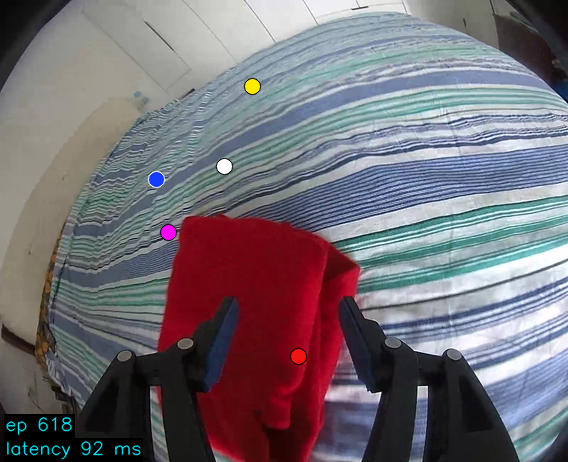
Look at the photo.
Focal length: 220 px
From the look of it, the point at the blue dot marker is 53.5cm from the camera.
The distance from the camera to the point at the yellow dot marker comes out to 51.9cm.
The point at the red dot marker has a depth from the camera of 13.3cm.
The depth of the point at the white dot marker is 34.7cm.
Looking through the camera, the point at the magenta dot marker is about 35.6cm away.
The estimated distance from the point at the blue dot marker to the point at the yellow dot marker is 38.9cm.
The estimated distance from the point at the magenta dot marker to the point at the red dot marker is 32.7cm.
